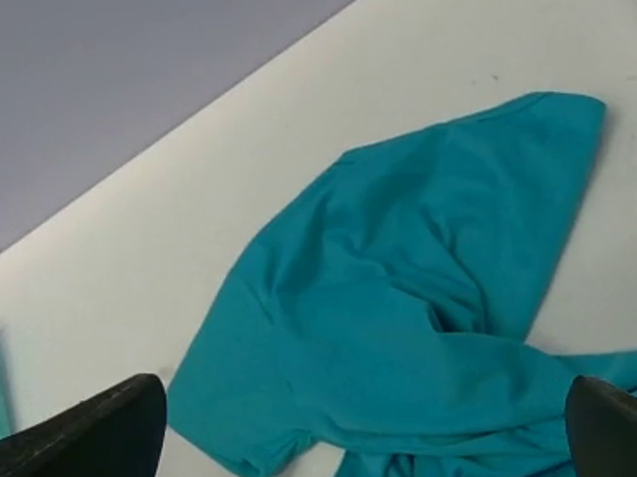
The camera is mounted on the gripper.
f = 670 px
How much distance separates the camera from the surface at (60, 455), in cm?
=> About 10.1 centimetres from the camera.
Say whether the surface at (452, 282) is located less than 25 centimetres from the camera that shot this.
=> No.
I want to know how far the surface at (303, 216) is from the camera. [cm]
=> Close to 55.7 centimetres.
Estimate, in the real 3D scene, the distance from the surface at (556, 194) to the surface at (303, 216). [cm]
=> Straight line: 20.5 centimetres.
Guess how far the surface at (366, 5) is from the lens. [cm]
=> It's 63.4 centimetres away.
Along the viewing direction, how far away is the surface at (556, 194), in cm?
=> Maybe 45.0 centimetres.
